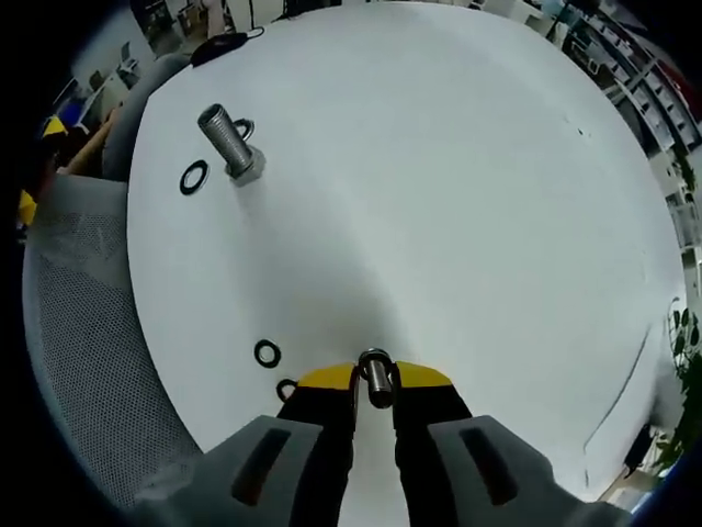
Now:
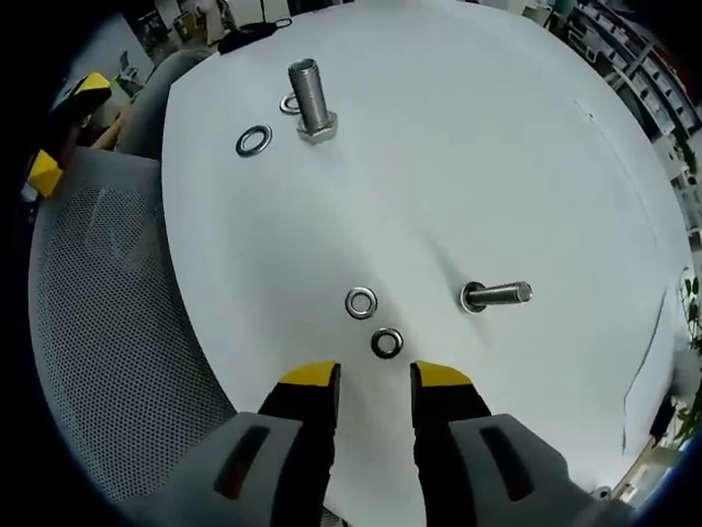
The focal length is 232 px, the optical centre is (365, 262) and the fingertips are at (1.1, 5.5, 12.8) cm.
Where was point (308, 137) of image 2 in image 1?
[233, 180]
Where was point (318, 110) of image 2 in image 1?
[238, 153]
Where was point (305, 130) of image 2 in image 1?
[230, 172]
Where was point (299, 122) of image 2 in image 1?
[226, 164]
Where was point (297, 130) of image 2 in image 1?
[225, 171]
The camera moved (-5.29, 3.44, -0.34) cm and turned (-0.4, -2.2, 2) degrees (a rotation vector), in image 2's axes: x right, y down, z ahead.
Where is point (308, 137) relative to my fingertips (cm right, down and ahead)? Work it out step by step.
In image 1: (233, 180)
Lens distortion: too large to triangulate
Depth by eye ≈ 15.6 cm
Right of the camera ≈ -4.4 cm
Down from the camera ≈ -9.5 cm
From the fingertips = (right, down, depth) - fingertips = (-4.4, -9.5, 15.6) - (1.1, 5.5, 12.8) = (-5.5, -15.0, 2.8) cm
Is that point where the fingertips would close? no
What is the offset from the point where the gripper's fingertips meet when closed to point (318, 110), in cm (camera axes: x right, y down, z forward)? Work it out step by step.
In image 1: (238, 153)
Lens distortion: too large to triangulate
Depth by eye ≈ 13.7 cm
Right of the camera ≈ -3.3 cm
Down from the camera ≈ -10.8 cm
From the fingertips = (right, down, depth) - fingertips = (-3.3, -10.8, 13.7) - (1.1, 5.5, 12.8) = (-4.4, -16.3, 0.9) cm
Is that point where the fingertips would close? no
